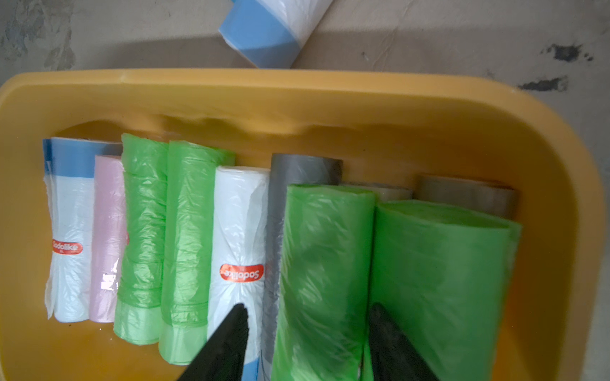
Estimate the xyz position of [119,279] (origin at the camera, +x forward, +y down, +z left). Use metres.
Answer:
(0.201, 0.069, 0.154)

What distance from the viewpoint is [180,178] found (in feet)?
0.536

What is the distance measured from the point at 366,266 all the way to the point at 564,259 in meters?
0.071

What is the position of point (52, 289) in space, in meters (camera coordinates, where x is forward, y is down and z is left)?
(0.210, 0.080, 0.219)

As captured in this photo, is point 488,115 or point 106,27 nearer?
point 488,115

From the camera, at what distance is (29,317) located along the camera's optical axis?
0.205 metres

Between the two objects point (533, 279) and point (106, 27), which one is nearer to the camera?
point (533, 279)

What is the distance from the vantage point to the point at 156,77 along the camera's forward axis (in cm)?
12.9

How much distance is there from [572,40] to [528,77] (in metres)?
0.026

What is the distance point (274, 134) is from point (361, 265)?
119mm

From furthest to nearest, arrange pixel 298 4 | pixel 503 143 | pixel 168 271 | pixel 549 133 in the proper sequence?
pixel 168 271 > pixel 298 4 > pixel 503 143 > pixel 549 133

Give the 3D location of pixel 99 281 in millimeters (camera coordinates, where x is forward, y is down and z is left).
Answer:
(199, 70, 169)

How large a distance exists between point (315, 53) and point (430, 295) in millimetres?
163

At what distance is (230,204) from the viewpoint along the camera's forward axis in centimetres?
15.1

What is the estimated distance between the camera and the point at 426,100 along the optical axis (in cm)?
9.6

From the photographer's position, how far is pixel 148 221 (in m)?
0.181

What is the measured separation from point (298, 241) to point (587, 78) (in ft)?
0.605

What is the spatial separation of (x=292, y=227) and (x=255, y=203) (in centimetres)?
5.1

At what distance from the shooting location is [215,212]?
158mm

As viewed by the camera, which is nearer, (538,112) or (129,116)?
(538,112)

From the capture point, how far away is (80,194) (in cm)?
20.0

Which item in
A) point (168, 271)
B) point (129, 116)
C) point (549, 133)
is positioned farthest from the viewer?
point (129, 116)

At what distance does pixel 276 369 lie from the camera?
0.116m
